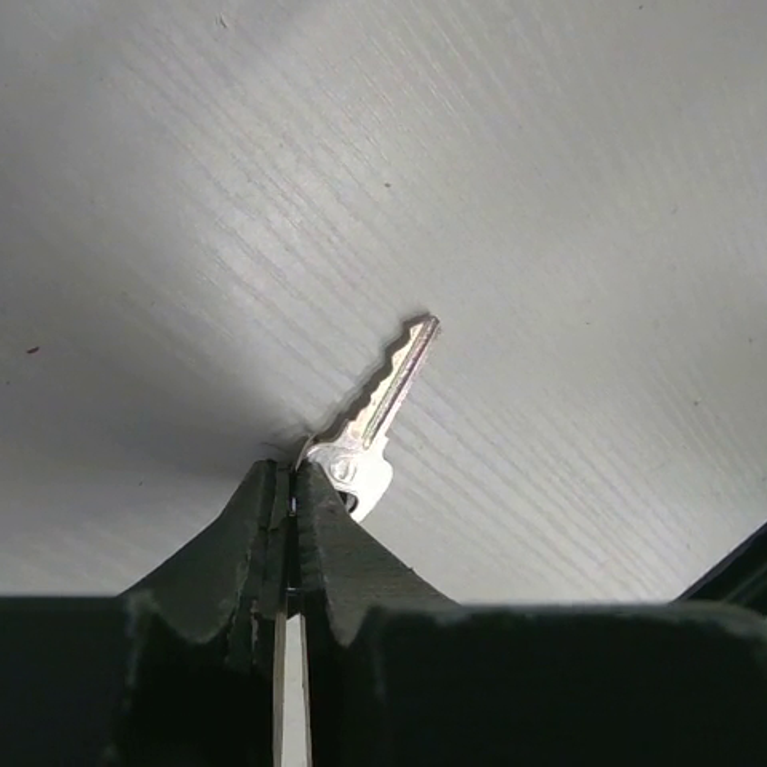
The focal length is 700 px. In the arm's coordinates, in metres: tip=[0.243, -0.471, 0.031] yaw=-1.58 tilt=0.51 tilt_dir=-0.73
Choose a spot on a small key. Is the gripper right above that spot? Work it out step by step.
Small key: at (349, 454)
Going straight down, the gripper lands at: (288, 467)
Error right in the picture ≈ 0.013 m
Error up in the picture ≈ 0.002 m
Picture right, in the arm's axes = (cos(yaw), sin(yaw)) = (cos(-1.58), sin(-1.58)) = (-0.009, -1.000)
Picture up, in the arm's axes = (-sin(yaw), cos(yaw)) = (1.000, -0.009)
Move = error right × picture right + error up × picture up = 0.013 × (-0.009, -1.000) + 0.002 × (1.000, -0.009) = (0.002, -0.013) m
New position = tip + move = (0.243, -0.471) + (0.002, -0.013) = (0.245, -0.484) m
Distance to move = √(0.002² + (-0.013)²) = 0.013 m
Lined up (within 0.02 m)? 0.013 < 0.02, so yes
